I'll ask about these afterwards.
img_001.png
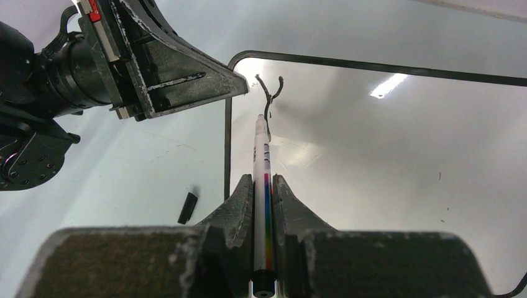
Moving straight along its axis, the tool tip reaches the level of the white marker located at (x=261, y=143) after 29 millimeters.
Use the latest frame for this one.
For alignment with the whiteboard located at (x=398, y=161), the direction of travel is right.
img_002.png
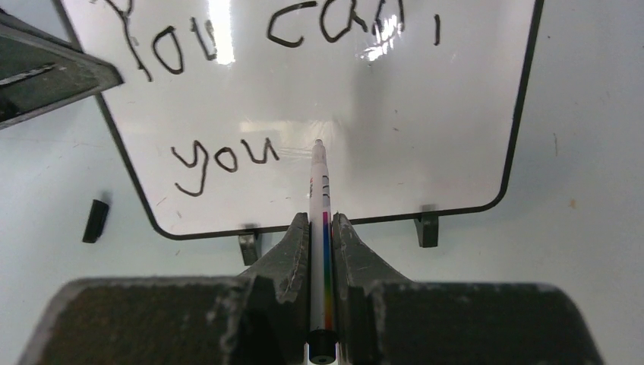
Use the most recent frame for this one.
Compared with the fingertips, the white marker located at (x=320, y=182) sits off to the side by 2 millimeters left.
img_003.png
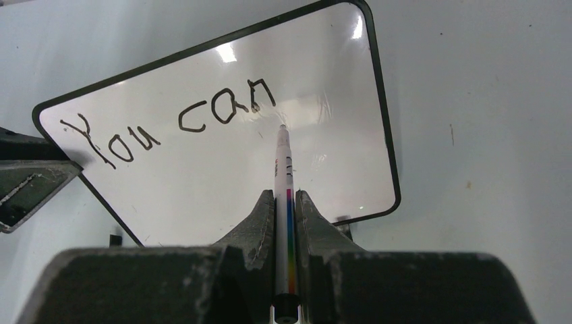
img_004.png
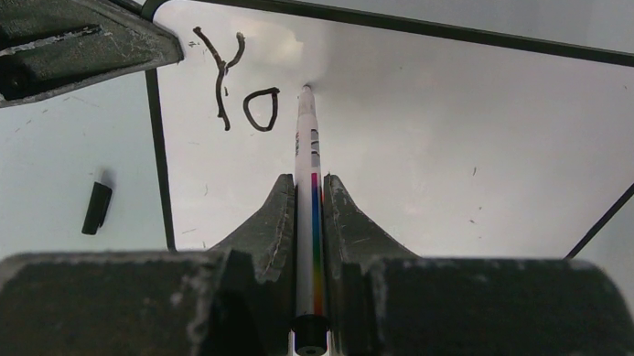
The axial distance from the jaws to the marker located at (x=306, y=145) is 17 millimeters.
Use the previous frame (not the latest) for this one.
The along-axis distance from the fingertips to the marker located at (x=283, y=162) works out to 20 millimeters.
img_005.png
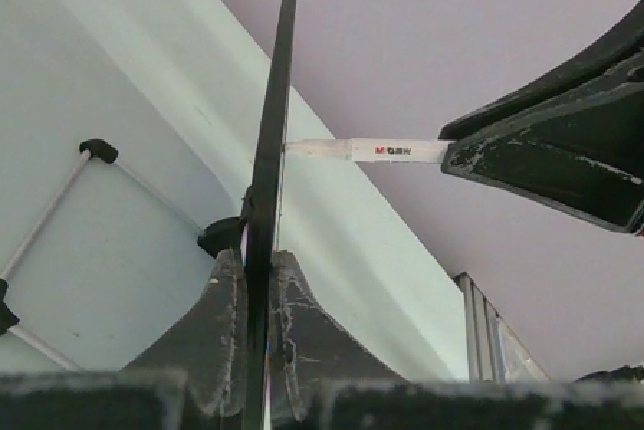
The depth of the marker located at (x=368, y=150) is 273 millimeters.
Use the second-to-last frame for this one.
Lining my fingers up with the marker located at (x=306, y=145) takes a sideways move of 2 millimeters left.
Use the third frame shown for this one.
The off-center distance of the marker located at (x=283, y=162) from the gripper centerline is 2 millimeters left.
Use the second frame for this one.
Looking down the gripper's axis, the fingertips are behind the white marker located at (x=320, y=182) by 21 millimeters.
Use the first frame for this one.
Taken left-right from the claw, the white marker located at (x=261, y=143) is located 2 millimeters left.
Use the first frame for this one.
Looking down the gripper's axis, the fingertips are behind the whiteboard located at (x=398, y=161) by 56 millimeters.
